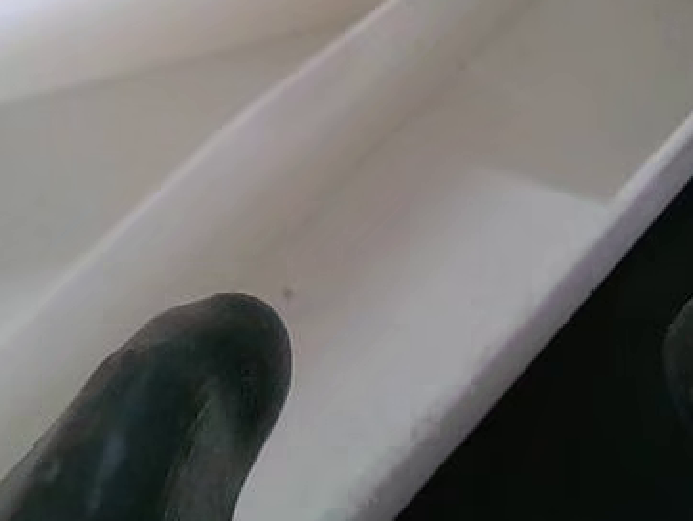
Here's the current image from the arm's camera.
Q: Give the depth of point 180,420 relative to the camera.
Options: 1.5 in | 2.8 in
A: 2.8 in
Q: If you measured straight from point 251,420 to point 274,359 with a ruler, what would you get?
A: 0.4 in
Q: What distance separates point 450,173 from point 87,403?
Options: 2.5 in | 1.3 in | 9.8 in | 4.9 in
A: 4.9 in
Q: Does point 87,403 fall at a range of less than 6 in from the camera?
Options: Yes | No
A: Yes
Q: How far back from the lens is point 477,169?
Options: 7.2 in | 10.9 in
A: 7.2 in
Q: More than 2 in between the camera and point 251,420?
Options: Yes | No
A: Yes
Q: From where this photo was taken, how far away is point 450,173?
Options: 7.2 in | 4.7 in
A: 7.2 in
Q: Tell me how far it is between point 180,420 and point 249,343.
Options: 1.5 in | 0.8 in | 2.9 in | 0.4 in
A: 0.8 in
